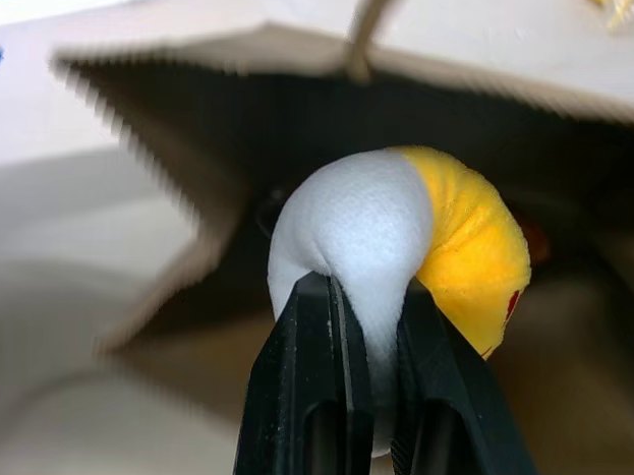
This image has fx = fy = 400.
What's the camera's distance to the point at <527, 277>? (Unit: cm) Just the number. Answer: 11.0
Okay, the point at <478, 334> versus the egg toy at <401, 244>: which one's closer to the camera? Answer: egg toy at <401, 244>
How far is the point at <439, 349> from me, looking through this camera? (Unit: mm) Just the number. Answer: 64
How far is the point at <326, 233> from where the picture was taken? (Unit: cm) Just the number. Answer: 7.7
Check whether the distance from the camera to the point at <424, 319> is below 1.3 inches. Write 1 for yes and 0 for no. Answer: 0
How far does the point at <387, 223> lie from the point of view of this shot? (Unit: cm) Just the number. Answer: 7.5
